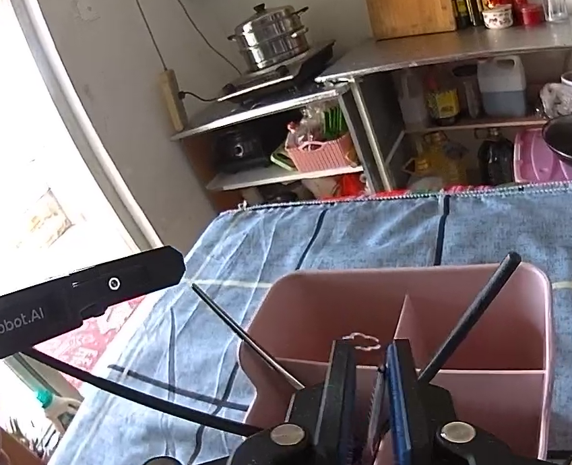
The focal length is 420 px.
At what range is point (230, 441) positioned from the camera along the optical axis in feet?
1.040

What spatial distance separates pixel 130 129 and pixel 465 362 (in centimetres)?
142.9

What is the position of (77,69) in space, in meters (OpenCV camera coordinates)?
(-0.730, -0.541, 1.204)

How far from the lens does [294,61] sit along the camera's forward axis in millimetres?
1284

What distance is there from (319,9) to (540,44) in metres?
0.914

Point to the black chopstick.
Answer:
(469, 321)

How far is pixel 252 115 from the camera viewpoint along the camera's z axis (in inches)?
51.70

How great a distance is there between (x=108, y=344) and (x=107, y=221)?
0.609 m

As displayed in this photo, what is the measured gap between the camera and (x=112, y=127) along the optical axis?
1.335 metres

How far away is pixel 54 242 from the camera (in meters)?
3.720

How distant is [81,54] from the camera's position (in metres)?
1.206

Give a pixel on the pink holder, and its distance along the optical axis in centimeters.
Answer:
(506, 417), 15.8 centimeters

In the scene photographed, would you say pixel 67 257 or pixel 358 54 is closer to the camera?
pixel 358 54

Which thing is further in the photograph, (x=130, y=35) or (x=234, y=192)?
(x=234, y=192)

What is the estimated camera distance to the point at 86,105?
4.108 feet

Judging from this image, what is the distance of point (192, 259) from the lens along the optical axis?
60.4cm

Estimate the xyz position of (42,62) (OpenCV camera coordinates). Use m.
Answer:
(-0.859, -0.570, 1.156)

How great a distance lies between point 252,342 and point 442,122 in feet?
4.487

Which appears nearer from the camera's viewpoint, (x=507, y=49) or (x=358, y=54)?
(x=507, y=49)
